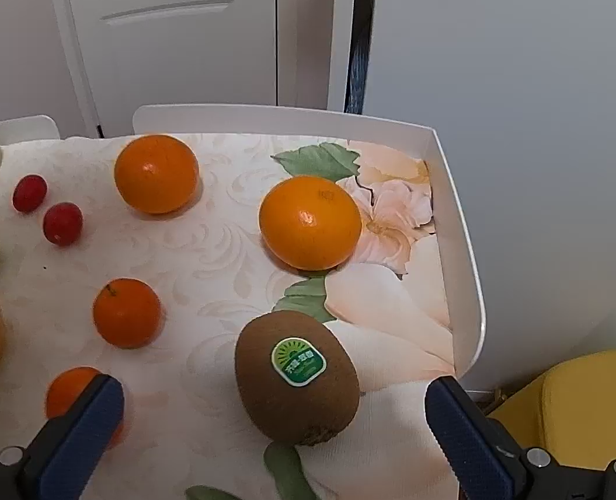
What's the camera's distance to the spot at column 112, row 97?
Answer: Depth: 1152 mm.
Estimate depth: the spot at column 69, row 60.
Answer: It's roughly 1001 mm from the lens.
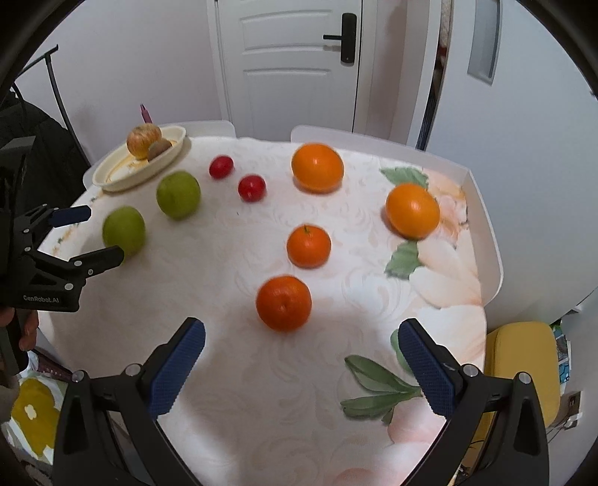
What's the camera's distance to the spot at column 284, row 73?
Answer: Depth: 905 mm.
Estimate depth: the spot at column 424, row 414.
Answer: It's roughly 115 mm from the lens.
